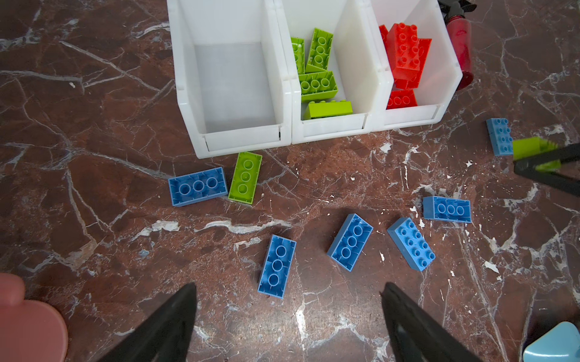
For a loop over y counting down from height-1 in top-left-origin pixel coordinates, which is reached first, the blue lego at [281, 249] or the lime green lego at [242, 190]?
the blue lego
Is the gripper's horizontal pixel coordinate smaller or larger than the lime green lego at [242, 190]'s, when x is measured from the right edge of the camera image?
smaller
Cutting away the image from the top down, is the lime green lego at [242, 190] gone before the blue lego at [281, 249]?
yes
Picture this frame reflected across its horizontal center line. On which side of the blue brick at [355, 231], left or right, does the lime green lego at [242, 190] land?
left
